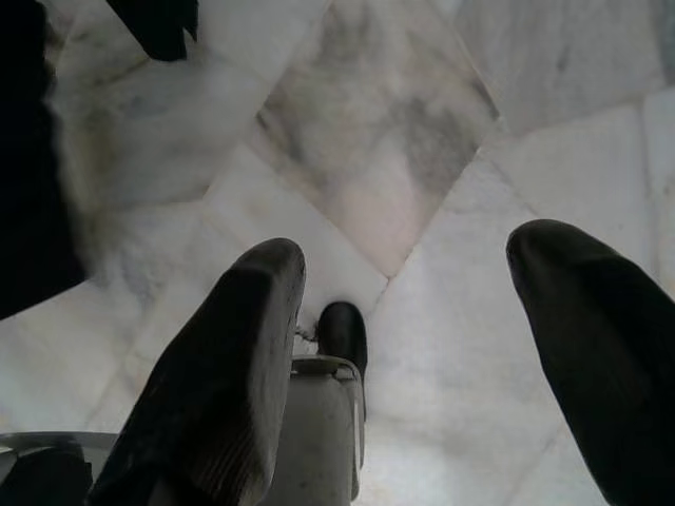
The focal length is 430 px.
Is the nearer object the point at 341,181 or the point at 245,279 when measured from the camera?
the point at 245,279

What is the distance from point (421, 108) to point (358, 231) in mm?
194

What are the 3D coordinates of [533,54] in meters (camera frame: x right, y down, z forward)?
(0.267, -0.266, 0.574)

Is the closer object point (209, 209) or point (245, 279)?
point (245, 279)

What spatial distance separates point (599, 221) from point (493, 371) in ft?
0.83

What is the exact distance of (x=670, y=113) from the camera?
563 millimetres

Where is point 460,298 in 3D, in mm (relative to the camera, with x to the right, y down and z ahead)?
(172, 70, 597)

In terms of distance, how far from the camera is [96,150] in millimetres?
652

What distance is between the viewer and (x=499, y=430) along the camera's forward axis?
23.69 inches

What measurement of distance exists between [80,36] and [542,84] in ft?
2.24

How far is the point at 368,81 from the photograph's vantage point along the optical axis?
1.949 ft

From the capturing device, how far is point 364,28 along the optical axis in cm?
59.1

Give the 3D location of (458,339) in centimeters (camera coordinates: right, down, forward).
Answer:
(17.0, 12.9, 59.9)

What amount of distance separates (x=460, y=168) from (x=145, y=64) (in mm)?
489

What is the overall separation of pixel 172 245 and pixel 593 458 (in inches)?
24.72

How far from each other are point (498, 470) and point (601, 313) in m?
0.66

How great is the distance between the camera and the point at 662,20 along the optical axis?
0.56m

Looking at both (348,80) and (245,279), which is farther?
(348,80)

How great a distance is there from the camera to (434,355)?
60.3 centimetres

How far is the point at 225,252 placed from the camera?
0.62 m

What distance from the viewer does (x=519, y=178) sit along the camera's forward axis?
58.3cm
